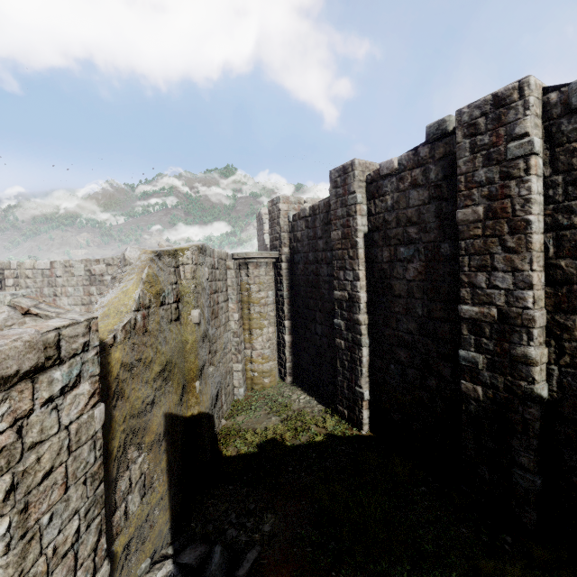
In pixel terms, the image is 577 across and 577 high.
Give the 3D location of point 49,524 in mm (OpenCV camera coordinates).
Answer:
(-2432, 2396, 2932)

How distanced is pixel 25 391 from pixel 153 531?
4.48 meters

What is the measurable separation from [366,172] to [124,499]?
9505mm

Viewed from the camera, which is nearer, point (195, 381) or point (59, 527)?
point (59, 527)

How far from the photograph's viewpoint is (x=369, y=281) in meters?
8.90

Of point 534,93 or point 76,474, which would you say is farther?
point 534,93

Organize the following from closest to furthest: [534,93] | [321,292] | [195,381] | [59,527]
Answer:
1. [59,527]
2. [534,93]
3. [195,381]
4. [321,292]

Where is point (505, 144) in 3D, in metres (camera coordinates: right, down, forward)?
(3.95, -2.62, 5.25)

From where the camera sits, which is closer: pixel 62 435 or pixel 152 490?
pixel 62 435

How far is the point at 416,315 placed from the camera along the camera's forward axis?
7559mm

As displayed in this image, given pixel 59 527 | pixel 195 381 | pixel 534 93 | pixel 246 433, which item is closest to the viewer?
pixel 59 527

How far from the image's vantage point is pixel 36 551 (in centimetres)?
279

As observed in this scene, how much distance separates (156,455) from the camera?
18.0ft

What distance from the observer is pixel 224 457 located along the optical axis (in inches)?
332

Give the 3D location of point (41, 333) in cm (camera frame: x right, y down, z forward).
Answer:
(-240, 43, 279)

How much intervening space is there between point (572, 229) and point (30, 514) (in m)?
8.12

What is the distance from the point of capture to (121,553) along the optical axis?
4.43m

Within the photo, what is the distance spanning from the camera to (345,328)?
31.0ft

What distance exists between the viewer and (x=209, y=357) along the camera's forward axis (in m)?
8.17

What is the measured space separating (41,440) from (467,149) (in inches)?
314

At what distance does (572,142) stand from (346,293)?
232 inches

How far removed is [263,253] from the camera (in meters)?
12.4

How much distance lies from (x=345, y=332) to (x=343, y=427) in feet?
10.1
